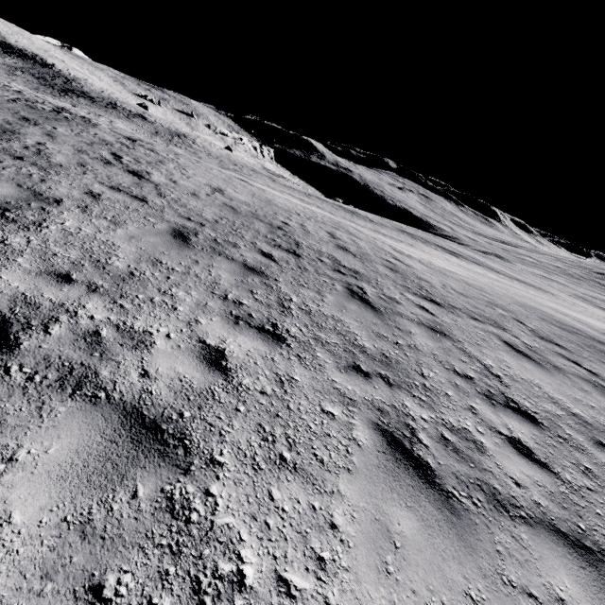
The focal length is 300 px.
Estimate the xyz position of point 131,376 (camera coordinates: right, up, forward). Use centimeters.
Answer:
(-161, -70, 286)

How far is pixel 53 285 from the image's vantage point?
3.67 m

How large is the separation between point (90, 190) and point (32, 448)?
22.3 ft

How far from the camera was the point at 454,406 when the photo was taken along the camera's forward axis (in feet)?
14.0

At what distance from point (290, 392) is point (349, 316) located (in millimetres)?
2701

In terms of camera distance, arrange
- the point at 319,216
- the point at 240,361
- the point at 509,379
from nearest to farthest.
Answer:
the point at 240,361
the point at 509,379
the point at 319,216

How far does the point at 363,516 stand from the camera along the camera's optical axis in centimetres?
241

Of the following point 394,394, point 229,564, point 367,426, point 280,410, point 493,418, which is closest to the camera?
point 229,564

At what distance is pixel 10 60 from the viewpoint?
62.6 meters

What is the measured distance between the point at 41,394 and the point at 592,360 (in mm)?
12059

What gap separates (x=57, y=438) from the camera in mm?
2156

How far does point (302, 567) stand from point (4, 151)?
10.3m

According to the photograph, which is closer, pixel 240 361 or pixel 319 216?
pixel 240 361

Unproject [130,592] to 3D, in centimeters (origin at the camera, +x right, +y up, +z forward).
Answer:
(-91, -154, 160)

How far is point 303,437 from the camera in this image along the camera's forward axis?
9.55 ft

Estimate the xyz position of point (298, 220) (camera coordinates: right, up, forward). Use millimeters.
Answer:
(-173, 3332, 12328)

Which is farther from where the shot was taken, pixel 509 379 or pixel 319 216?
pixel 319 216

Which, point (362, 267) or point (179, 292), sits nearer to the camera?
point (179, 292)

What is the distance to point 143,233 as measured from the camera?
5.90 metres

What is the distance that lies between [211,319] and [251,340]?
65 cm

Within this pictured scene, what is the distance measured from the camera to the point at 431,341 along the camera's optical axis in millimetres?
6004

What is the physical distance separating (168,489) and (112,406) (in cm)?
89

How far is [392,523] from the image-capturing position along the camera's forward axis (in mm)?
2439
